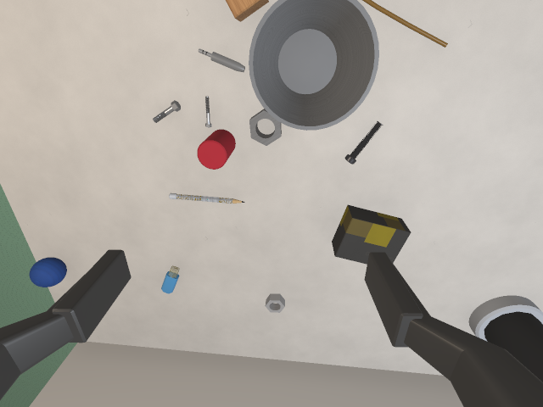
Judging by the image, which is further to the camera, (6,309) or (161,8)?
(6,309)

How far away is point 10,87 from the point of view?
1.002 ft

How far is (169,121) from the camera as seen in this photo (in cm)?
31.0

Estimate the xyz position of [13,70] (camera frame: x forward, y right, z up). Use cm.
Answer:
(29.7, -27.7, 14.2)

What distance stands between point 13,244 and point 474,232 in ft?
6.213

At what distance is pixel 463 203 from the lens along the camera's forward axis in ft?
1.085

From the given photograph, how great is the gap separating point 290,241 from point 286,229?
0.020 metres

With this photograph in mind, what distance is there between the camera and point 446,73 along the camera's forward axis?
26.9cm

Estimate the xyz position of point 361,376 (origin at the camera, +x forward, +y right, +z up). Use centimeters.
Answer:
(51.0, 16.7, -32.0)

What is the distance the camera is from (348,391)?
487mm

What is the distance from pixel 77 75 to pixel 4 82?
8.7cm

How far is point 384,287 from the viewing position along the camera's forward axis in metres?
0.079

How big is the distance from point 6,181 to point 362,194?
0.459m

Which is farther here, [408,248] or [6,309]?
[6,309]

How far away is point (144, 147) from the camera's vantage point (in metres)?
0.327

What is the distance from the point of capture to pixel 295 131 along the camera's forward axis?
30.5 centimetres

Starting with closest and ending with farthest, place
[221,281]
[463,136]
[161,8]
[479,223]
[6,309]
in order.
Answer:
[161,8] → [463,136] → [479,223] → [221,281] → [6,309]
